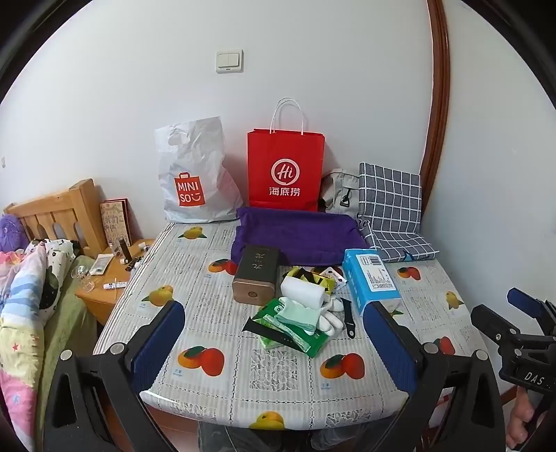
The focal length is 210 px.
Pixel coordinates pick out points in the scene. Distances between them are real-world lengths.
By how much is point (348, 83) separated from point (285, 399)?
34.46 inches

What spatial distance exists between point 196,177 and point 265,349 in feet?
1.486

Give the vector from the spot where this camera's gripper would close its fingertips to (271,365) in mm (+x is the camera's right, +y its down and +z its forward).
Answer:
(-4, 175, 187)

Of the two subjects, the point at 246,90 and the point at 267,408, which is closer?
the point at 267,408

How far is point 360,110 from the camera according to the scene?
611mm

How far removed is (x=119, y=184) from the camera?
2.367ft

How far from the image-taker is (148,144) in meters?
0.646

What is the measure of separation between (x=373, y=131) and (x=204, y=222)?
67.9 centimetres

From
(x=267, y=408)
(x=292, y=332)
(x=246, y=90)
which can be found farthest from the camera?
(x=246, y=90)

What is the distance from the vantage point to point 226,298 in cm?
43.3

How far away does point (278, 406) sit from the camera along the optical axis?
0.256 metres

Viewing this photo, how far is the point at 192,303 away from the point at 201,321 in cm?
5.1

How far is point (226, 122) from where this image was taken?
0.631 metres

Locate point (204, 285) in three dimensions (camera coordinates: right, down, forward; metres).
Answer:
(-0.157, 0.099, 0.455)

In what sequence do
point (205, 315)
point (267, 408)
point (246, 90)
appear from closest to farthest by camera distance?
point (267, 408), point (205, 315), point (246, 90)

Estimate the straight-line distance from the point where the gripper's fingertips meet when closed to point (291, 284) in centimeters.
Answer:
27.1

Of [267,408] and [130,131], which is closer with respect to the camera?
[267,408]

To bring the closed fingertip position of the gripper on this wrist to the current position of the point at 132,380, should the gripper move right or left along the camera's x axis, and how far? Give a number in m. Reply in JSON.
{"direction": "left", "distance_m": 0.051}

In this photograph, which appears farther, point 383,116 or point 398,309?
point 383,116

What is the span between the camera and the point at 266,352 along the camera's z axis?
339 millimetres

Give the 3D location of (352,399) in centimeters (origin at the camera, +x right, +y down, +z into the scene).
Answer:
(12.6, 25.7, 26.1)

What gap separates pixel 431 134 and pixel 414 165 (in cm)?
16.8

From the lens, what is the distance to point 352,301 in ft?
1.439

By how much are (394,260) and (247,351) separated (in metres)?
0.457

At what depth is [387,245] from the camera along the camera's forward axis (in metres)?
0.572

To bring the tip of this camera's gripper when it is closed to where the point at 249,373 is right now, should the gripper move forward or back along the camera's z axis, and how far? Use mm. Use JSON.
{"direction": "forward", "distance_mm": 172}

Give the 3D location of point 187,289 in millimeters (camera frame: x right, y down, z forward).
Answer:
(-195, 106, 441)
